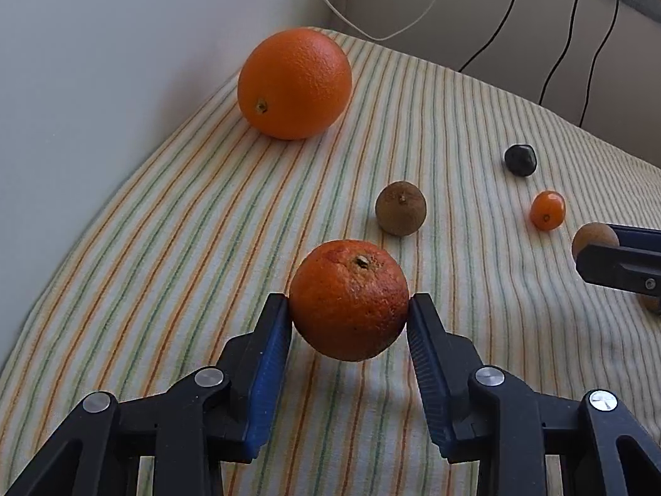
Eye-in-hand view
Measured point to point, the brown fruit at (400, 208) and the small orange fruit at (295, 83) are 8 cm apart.
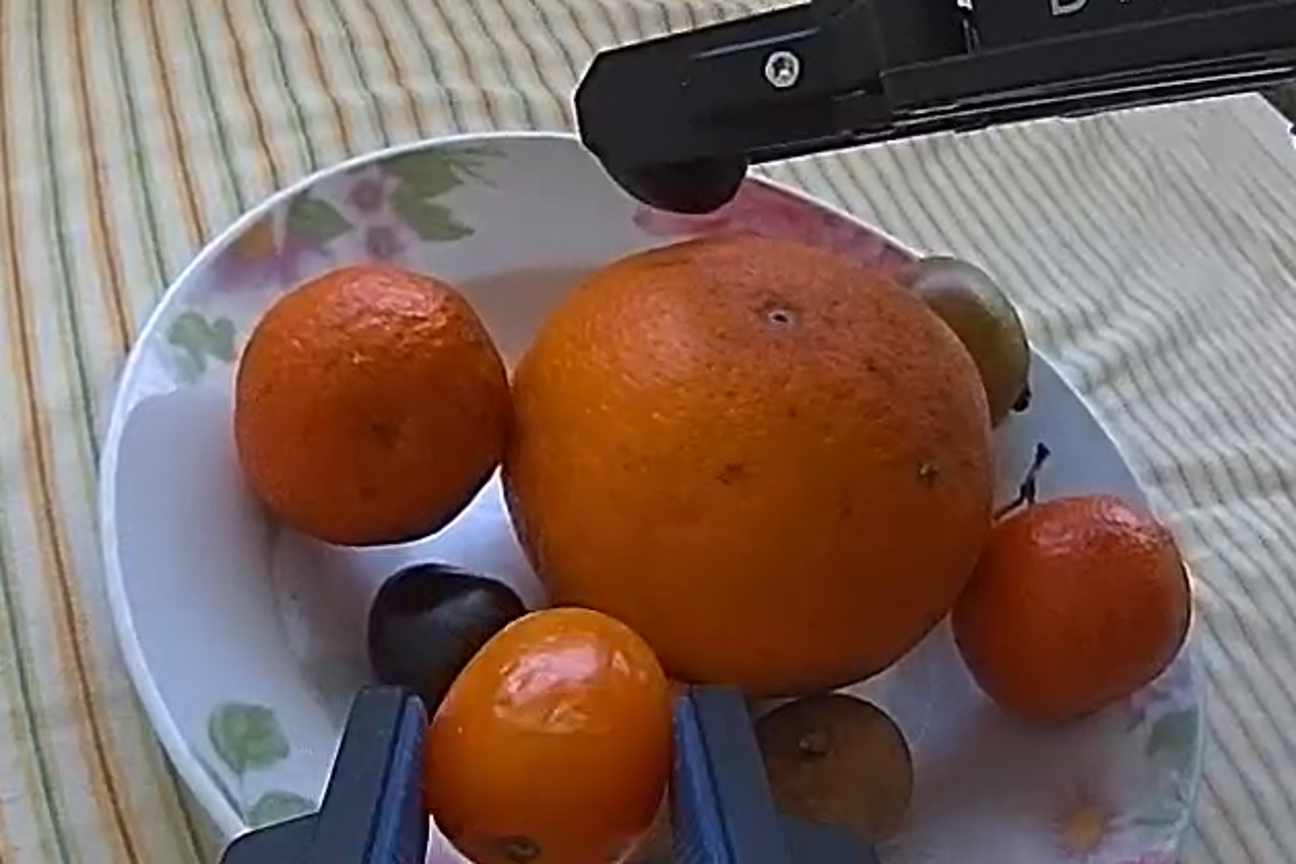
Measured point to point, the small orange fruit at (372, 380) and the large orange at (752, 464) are 5 cm apart.
